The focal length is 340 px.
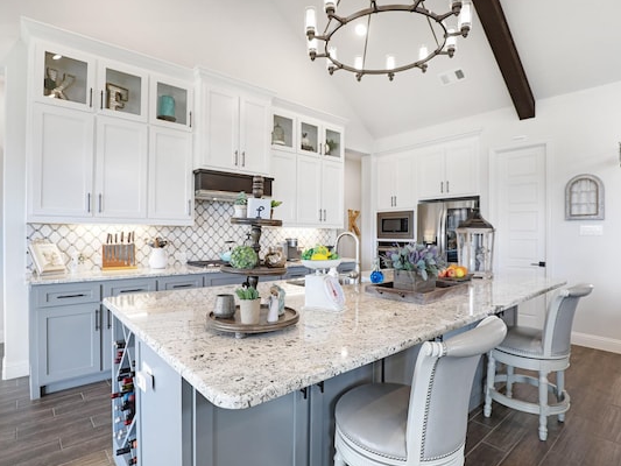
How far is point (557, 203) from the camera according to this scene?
4106mm

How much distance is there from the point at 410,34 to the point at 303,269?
314 cm

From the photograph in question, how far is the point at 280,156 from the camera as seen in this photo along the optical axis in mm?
4434

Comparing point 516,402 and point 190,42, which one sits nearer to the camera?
point 516,402

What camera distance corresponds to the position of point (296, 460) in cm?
128

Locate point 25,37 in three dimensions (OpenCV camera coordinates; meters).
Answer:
(-2.37, -1.62, 2.82)

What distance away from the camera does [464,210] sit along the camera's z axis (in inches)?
188

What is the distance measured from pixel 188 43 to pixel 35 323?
3.22 metres

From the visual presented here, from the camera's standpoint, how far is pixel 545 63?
3.86 meters

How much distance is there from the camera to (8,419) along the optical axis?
2.25 meters

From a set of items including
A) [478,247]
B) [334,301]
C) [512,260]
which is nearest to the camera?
[334,301]

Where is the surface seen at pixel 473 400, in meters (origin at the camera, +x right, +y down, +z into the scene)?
(1.18, 1.21, 2.50)

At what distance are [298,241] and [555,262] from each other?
3.18 meters

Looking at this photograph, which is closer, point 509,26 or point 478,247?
point 478,247

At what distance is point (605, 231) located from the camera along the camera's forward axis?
12.4 feet

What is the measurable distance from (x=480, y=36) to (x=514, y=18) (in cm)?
36

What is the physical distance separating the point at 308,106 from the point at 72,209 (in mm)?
3159

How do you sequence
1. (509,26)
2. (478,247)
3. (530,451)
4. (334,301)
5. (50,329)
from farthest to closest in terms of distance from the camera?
(509,26) → (478,247) → (50,329) → (530,451) → (334,301)

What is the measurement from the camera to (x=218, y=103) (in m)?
3.73

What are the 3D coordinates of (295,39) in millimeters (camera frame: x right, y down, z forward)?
(-216, -2736, 4858)

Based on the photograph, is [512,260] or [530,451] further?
[512,260]

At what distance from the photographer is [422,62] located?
8.23ft

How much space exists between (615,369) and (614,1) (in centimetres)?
338
